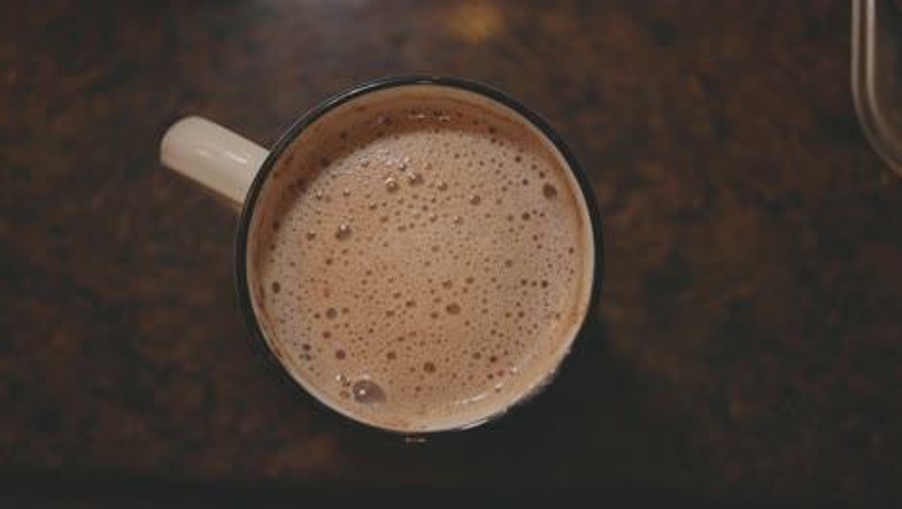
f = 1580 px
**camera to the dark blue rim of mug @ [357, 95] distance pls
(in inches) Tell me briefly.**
14.5 inches from the camera.

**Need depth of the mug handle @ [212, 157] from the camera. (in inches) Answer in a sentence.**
That's 14.3 inches.

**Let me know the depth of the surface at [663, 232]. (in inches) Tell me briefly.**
Estimated at 16.3 inches.

